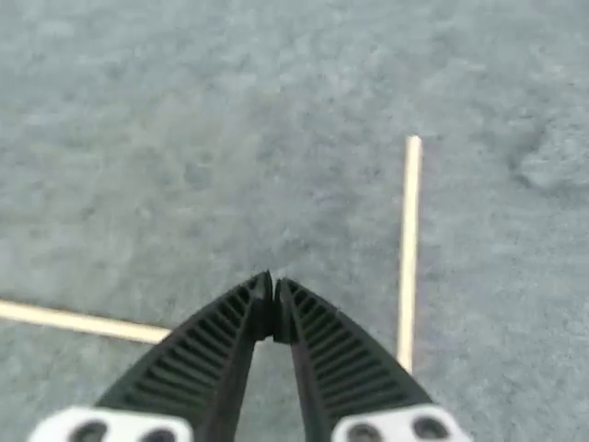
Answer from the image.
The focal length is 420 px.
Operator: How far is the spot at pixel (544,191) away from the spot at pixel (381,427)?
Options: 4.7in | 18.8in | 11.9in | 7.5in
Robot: 7.5in
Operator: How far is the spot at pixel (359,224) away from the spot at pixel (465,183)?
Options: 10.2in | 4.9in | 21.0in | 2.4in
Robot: 2.4in
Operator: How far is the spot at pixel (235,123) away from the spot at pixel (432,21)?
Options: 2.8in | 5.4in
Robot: 5.4in
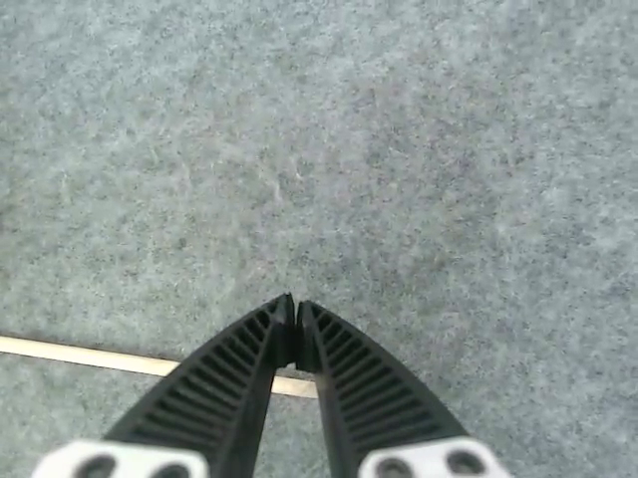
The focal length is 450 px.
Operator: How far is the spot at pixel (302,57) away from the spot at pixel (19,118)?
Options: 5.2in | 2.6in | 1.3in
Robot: 5.2in
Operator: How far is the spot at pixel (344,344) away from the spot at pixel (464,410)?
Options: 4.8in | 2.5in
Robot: 2.5in
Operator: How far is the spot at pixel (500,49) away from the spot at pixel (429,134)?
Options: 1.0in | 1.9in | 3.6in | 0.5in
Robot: 1.9in
